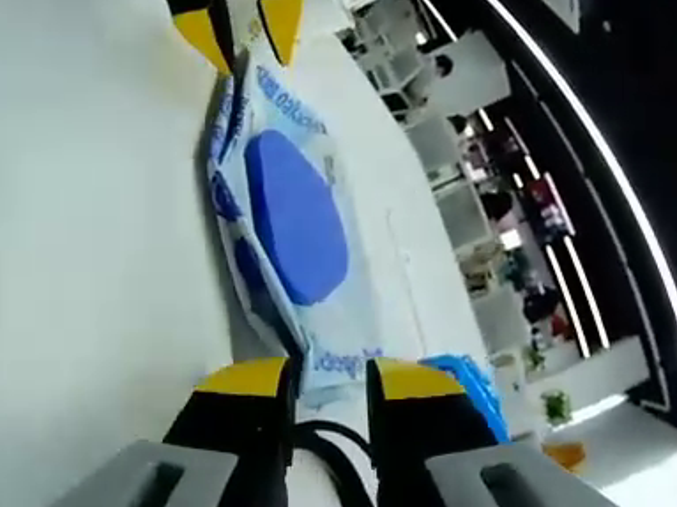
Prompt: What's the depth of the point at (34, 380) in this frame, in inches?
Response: Somewhere near 2.9 inches.

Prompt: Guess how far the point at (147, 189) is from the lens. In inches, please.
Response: Roughly 5.4 inches from the viewpoint.

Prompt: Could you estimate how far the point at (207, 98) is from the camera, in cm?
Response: The point at (207, 98) sits about 19.8 centimetres away.

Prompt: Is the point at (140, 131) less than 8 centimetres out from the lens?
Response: No.

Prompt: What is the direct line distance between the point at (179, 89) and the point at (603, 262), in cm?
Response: Around 545.4 centimetres, point to point.

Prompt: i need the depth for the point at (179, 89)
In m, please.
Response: About 0.175 metres from the camera.

